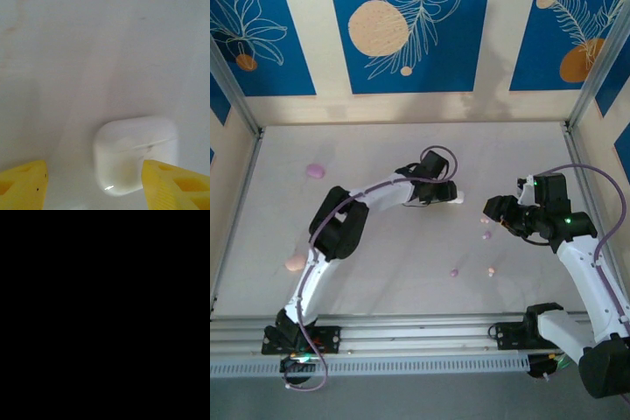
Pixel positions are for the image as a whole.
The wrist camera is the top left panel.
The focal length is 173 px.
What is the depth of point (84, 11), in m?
0.102
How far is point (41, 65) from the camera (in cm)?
9.3
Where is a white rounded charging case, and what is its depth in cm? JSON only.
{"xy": [133, 151], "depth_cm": 9.9}
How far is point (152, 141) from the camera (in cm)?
10.5
